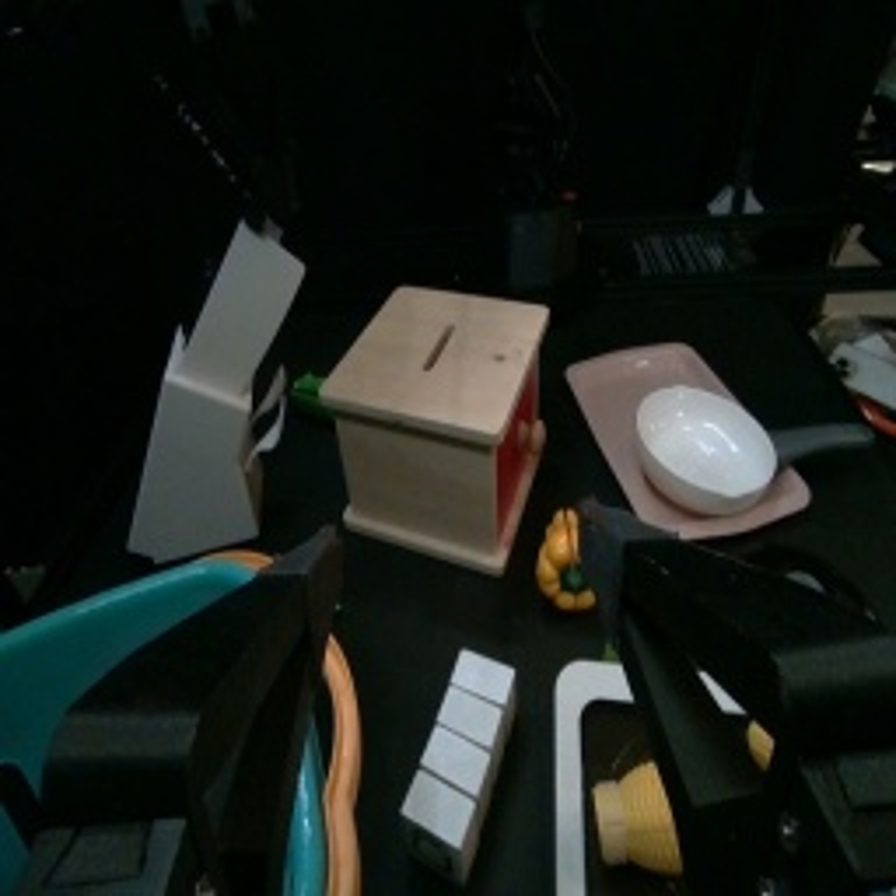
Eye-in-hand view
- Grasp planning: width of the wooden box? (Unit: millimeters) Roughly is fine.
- ~142 mm
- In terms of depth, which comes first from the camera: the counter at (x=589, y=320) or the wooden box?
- the wooden box
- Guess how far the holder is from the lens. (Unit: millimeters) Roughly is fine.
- ~392 mm
